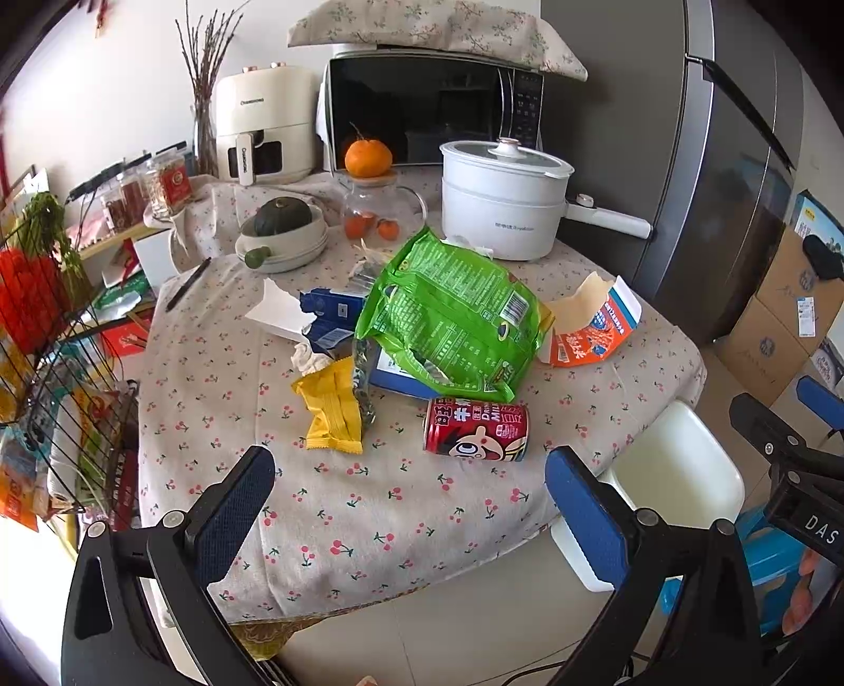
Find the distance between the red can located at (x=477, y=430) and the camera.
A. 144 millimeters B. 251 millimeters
B
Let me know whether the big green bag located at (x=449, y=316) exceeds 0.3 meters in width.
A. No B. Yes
A
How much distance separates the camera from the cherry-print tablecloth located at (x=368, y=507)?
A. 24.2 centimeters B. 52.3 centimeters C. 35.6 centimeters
A
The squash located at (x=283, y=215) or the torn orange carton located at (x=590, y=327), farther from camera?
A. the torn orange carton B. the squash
B
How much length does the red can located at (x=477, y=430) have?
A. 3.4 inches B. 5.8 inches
A
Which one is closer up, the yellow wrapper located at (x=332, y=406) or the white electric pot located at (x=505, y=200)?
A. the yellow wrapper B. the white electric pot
A
